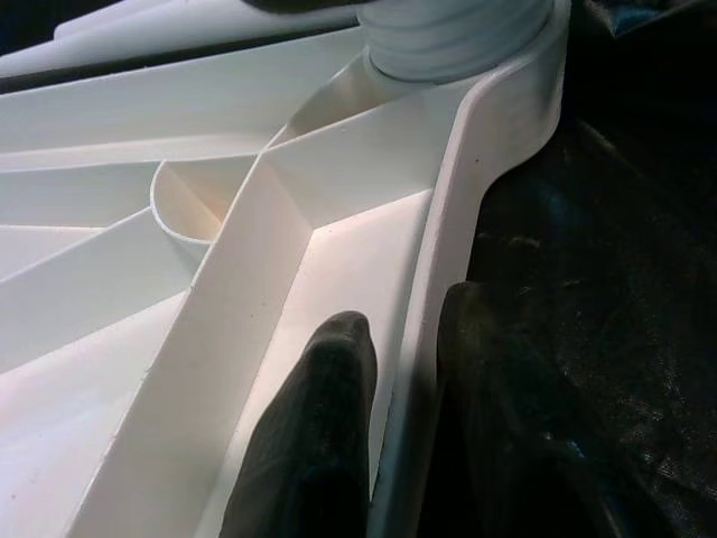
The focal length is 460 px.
The distance between the lens and the surface at (638, 175) is 12.1cm.
Comparing how far the surface at (61, 358) and the surface at (412, 59) are from the camera, the nearer is the surface at (412, 59).
The surface at (551, 177) and the surface at (285, 441) sit about 10.5cm from each other.
The camera's distance to the surface at (551, 177) comes out to 12.8cm.
The Euclidean distance from the surface at (61, 358) to the surface at (412, 59) measures 17.0cm.
How much farther the surface at (499, 253) is than the surface at (285, 441) from the camera: 6.0cm.
